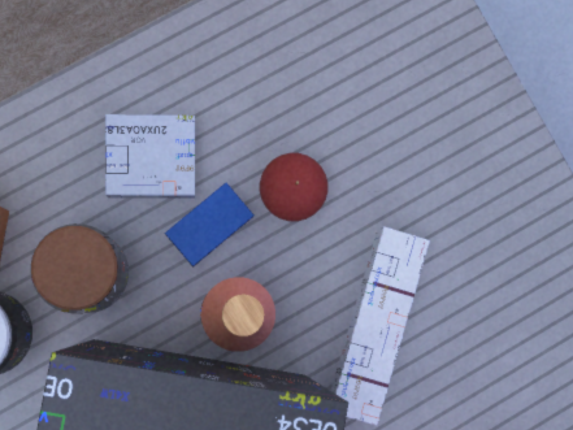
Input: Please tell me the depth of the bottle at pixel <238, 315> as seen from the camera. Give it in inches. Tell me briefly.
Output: 31.4 inches from the camera.
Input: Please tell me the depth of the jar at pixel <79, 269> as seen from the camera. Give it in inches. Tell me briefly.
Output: 35.5 inches from the camera.
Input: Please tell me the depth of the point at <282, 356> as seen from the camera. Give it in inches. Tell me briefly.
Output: 40.4 inches from the camera.
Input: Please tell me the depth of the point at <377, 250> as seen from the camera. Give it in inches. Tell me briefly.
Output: 39.6 inches from the camera.
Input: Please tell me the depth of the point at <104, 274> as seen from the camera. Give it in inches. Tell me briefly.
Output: 35.5 inches from the camera.
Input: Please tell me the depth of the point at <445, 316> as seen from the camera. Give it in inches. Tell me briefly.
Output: 41.1 inches from the camera.
